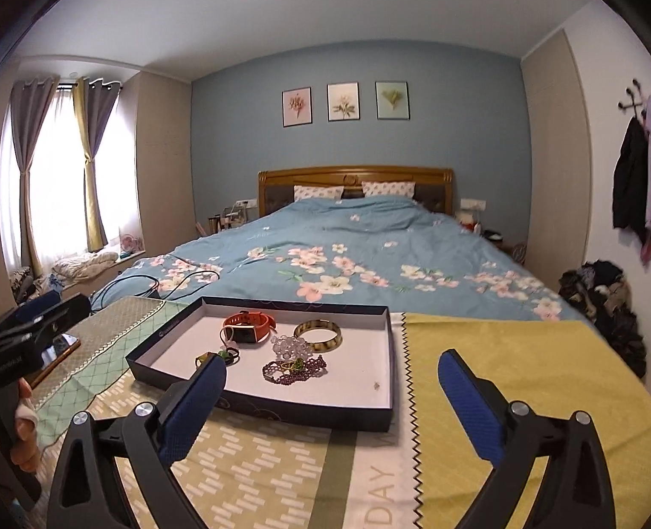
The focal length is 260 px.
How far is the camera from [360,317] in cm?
35.7

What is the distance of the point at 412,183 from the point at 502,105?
52.33 inches

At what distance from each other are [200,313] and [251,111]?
2647 mm

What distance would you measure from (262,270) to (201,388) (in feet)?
2.178

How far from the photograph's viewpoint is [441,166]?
2.095m

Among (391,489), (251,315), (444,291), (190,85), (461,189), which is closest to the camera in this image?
(391,489)

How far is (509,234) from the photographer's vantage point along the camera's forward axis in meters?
2.092

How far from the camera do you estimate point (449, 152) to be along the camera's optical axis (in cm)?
203.7

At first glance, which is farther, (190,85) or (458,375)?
(190,85)

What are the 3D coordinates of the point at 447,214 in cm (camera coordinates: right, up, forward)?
(105.8, 45.4, 209.5)

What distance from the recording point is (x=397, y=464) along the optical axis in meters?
0.152

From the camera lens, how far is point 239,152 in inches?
98.50

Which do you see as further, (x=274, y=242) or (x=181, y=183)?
(x=181, y=183)

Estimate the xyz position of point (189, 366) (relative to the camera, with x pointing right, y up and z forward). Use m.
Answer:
(-0.169, -0.123, 0.274)

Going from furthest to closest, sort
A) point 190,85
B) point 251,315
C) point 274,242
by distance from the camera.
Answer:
1. point 190,85
2. point 274,242
3. point 251,315

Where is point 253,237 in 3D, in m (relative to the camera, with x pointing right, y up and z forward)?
(-0.356, 0.138, 1.263)

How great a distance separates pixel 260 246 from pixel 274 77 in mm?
2193

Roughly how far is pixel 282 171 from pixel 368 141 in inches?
33.53

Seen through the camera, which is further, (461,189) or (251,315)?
(461,189)

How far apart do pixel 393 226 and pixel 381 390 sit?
1512 millimetres

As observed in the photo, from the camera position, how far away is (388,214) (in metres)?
1.814

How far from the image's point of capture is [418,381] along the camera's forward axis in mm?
245

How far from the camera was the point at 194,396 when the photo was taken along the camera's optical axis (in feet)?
0.251
